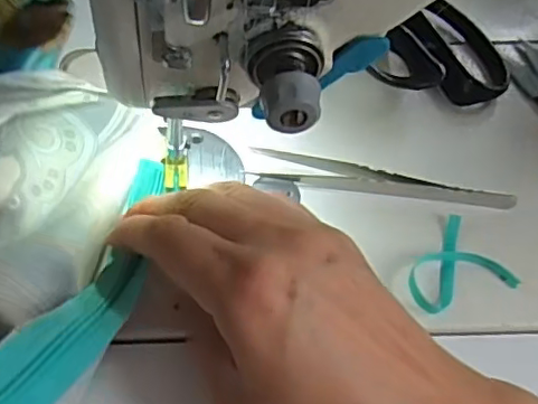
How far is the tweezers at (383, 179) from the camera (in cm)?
31.3
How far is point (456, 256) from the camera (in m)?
0.282
